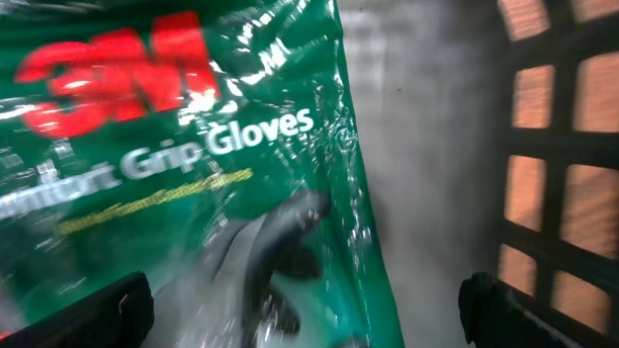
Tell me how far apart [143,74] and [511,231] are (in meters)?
0.15

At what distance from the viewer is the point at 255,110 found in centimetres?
11.9

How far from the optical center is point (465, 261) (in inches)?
5.76

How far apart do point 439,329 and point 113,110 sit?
0.16m

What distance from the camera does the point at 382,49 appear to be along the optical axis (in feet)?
0.42

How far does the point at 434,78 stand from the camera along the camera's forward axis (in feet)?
0.44

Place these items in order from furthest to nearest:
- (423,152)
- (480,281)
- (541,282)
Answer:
(423,152) → (541,282) → (480,281)

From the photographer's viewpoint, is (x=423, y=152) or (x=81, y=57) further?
(x=423, y=152)

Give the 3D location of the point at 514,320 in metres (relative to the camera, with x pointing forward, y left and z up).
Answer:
(0.074, -0.046, -0.033)

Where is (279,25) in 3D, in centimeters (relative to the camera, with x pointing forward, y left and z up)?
(11.7, 1.1, 5.3)

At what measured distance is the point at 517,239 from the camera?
0.13 meters

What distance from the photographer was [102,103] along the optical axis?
0.351 feet

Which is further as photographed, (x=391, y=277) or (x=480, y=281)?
(x=391, y=277)

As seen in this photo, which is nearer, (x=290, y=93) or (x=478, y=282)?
(x=478, y=282)

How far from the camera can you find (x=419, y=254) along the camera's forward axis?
146 mm

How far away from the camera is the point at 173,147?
114 mm

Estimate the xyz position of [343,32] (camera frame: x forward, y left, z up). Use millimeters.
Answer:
(124, -13, 54)

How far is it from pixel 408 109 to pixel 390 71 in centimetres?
1.7

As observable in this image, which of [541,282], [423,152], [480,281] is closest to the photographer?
[480,281]

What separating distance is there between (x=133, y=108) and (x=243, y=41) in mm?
44

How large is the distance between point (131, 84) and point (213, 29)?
33 mm

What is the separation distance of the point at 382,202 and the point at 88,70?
11.8 centimetres

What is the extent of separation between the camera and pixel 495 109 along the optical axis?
0.13 m
